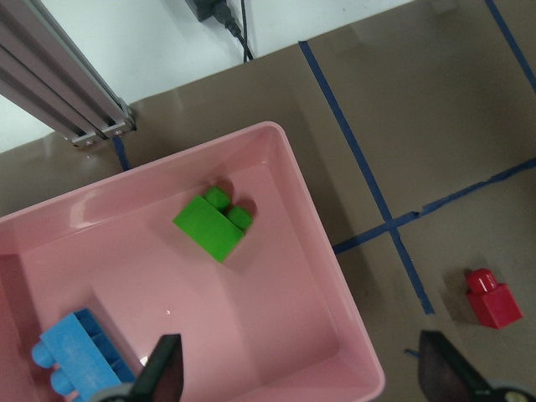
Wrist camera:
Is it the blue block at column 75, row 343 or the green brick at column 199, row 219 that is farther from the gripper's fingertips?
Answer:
The blue block
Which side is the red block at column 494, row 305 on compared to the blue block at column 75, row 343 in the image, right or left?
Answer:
Right
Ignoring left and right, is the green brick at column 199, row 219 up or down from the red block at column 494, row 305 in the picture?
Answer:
Up
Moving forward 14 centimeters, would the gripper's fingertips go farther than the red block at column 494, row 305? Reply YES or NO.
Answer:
NO
